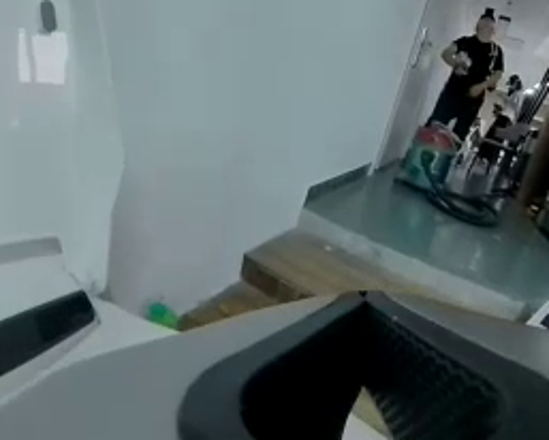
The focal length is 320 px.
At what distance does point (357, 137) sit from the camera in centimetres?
162.7

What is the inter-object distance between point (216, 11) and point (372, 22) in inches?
35.13

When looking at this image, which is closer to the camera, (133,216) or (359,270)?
(133,216)

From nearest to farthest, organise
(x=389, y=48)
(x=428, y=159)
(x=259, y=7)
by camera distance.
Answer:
1. (x=259, y=7)
2. (x=389, y=48)
3. (x=428, y=159)

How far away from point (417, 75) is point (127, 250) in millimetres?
2282

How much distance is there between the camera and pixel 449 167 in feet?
6.28

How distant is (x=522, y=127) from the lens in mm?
2898

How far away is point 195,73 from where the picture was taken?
64.3cm

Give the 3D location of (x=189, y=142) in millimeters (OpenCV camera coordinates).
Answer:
(-196, -168, 727)

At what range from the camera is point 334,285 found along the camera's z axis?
112.6 cm

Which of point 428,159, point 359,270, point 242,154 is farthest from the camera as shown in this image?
point 428,159

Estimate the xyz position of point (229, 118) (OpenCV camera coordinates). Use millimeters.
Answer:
(-119, -248, 796)

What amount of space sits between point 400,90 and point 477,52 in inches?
43.87

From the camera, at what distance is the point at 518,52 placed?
3238 mm

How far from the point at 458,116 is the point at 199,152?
263.6 cm

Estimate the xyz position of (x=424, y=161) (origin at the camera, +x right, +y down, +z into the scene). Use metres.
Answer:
(0.965, -0.357, 1.925)

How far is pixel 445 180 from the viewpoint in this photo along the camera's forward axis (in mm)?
1948

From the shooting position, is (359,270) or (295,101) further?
(359,270)

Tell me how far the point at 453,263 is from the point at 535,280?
0.41m

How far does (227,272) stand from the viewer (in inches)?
44.24

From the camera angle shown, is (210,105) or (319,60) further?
(319,60)

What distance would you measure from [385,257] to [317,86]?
28.39 inches

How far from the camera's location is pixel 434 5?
175.5 centimetres
